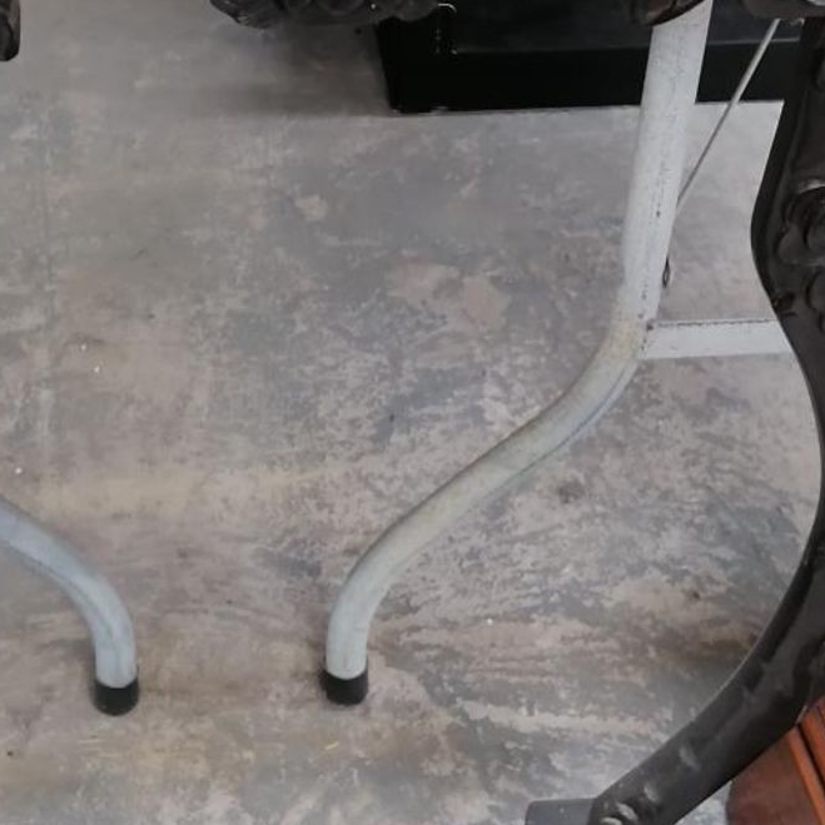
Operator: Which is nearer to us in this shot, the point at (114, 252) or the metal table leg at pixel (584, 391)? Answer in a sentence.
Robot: Checking the point at (114, 252) against the metal table leg at pixel (584, 391), the one with less depth is the metal table leg at pixel (584, 391).
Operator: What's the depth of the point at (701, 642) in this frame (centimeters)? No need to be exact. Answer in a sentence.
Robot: From the lens, the point at (701, 642) is about 200 centimeters away.
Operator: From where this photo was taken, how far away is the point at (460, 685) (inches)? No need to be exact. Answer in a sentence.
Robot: The depth of the point at (460, 685) is 78 inches.
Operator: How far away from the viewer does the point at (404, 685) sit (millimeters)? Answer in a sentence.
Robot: The point at (404, 685) has a depth from the camera of 1972 millimeters.
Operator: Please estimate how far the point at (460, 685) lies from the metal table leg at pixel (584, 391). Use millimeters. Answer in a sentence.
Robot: The straight-line distance between the point at (460, 685) and the metal table leg at pixel (584, 391) is 275 millimeters.
